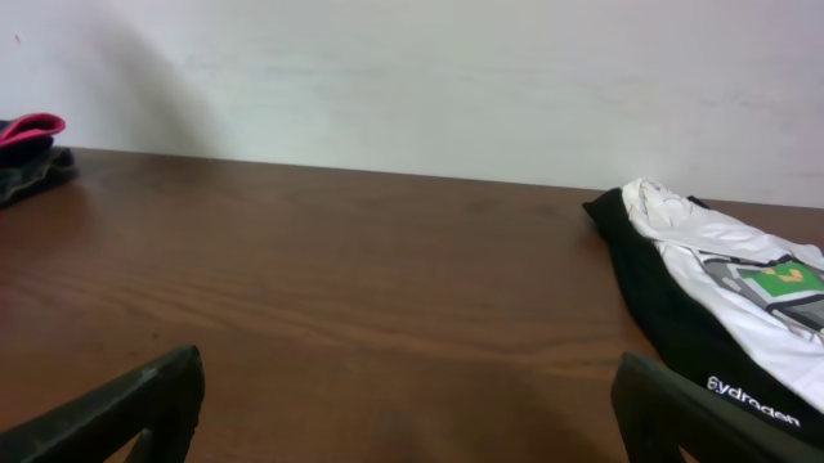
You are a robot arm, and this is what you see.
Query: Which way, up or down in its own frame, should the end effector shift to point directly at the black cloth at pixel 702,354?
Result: down
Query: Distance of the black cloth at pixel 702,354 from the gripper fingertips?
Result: 12 inches
